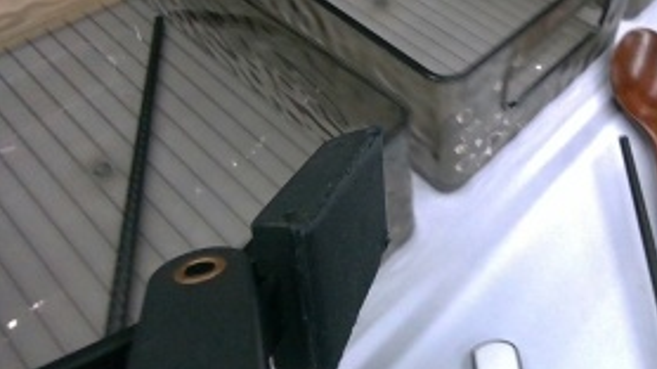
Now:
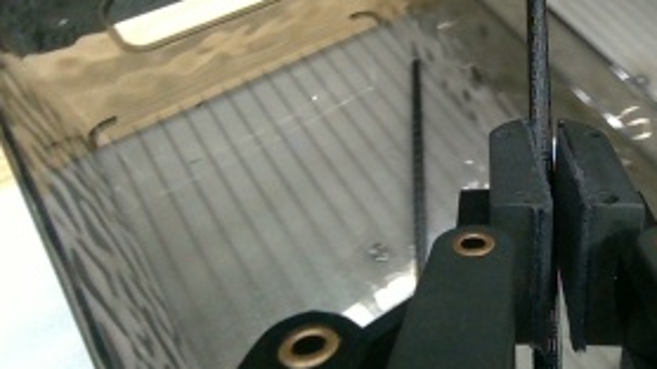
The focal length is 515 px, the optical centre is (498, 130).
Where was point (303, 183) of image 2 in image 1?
[34, 127]
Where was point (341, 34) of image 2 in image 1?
[91, 7]
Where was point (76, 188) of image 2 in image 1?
out of view
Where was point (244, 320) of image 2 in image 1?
out of view
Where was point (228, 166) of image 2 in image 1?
out of view
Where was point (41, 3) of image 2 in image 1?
out of view
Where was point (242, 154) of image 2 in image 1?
out of view
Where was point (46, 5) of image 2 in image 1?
out of view
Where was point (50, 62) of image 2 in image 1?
out of view
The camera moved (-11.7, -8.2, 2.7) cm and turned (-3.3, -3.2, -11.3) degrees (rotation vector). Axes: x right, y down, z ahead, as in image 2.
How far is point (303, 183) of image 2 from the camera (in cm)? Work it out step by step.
In image 1: (34, 127)
Lens distortion: small
Corrected for the turn = (34, 127) rotated by (3.3, 3.2, 11.3) degrees = (92, 14)
Parallax in x = 92 - 303 = -211 px
Pixels from centre = 92 - 498 = -406 px
Depth = (focal length × move right - pixels from centre × move ahead) / parallax = (515 × (-11.7) - (-406) × 2.7) / (-211) = (-6025.5 - (-1096.2)) / (-211) = -4929.3 / (-211) = 23.4 cm
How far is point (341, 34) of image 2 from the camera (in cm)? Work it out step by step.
In image 1: (91, 7)
Lens distortion: small
Corrected for the turn = (91, 7) rotated by (3.3, 3.2, 11.3) degrees = (162, -93)
Parallax in x = 162 - 341 = -179 px
Pixels from centre = 162 - 498 = -336 px
Depth = (focal length × move right - pixels from centre × move ahead) / parallax = (515 × (-11.7) - (-336) × 2.7) / (-179) = (-6025.5 - (-907.2)) / (-179) = -5118.3 / (-179) = 28.6 cm
